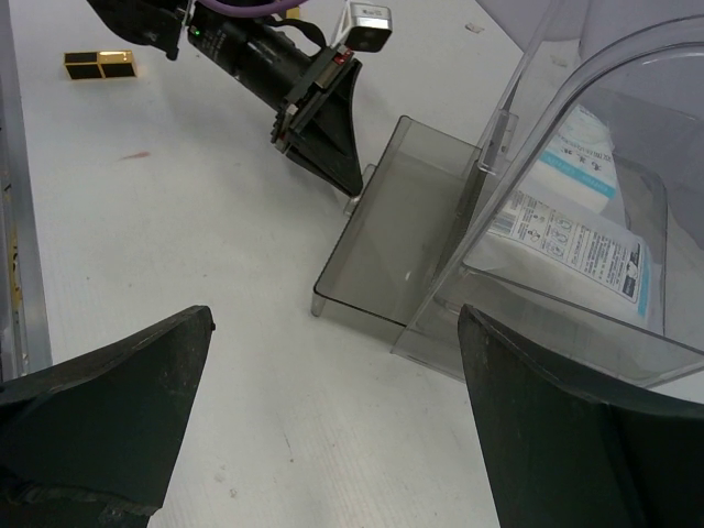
pixel (513, 59) depth value: 67 centimetres
farther object (the gold lipstick tube at (100, 64) | pixel (537, 323)): the gold lipstick tube at (100, 64)
pixel (348, 375) or pixel (497, 263) in front: pixel (497, 263)
closer one (pixel (404, 64), pixel (387, 154)): pixel (387, 154)
Euclidean distance the gold lipstick tube at (100, 64) to pixel (537, 323): 55 centimetres
viewer distance to pixel (331, 338): 40 centimetres
line length pixel (497, 263) to pixel (348, 375): 17 centimetres
